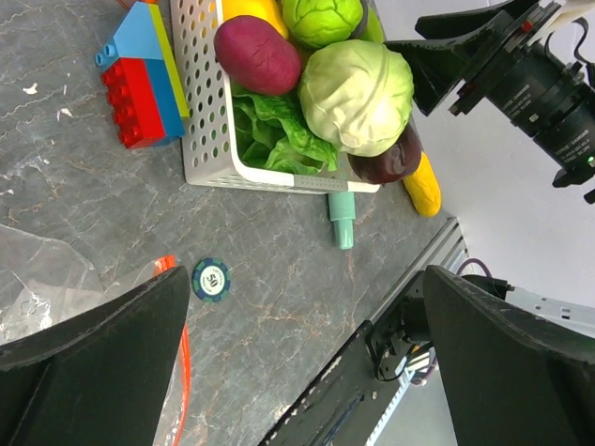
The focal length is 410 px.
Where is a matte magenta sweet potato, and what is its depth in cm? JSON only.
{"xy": [258, 56], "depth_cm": 28.3}
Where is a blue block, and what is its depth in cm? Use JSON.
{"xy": [156, 66], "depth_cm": 32.7}
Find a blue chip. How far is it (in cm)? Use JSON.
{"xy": [211, 281], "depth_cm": 36.8}
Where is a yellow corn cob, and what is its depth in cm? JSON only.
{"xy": [421, 183], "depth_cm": 66.7}
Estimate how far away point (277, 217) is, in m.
0.449
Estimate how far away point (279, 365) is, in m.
0.417
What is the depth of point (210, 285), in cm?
36.7
